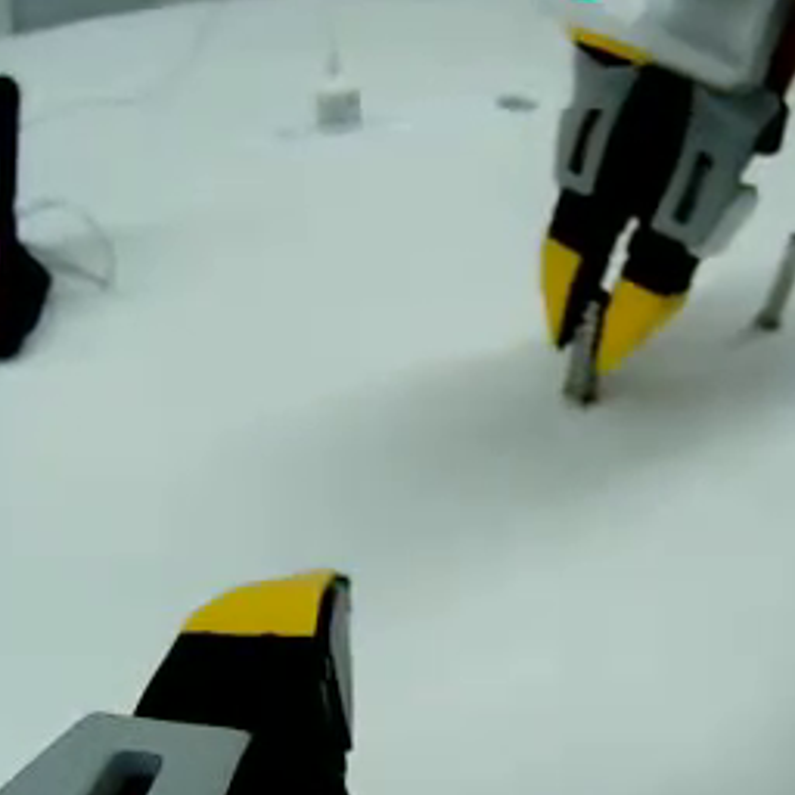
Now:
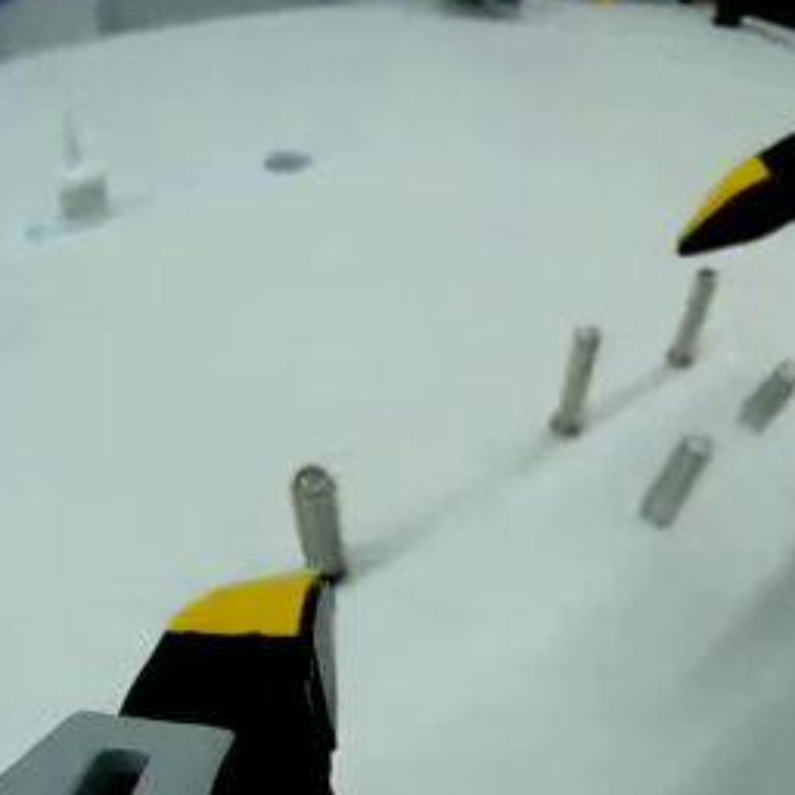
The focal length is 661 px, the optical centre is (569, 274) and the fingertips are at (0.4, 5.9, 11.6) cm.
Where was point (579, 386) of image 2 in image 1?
[783, 290]
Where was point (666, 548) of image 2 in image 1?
out of view
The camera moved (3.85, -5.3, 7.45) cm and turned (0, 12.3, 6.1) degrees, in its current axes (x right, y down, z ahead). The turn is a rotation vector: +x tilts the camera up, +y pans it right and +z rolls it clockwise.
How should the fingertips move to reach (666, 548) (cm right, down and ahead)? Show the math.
In image 1: out of view, so can't triangulate
Estimated depth ≈ 25.7 cm
Right of the camera ≈ 4.0 cm
Down from the camera ≈ 11.4 cm
From the fingertips = (right, down, depth) − fingertips = (4.0, 11.4, 25.7) − (0.4, 5.9, 11.6) = (3.6, 5.5, 14.1) cm
Would the fingertips close on that exact spot? no
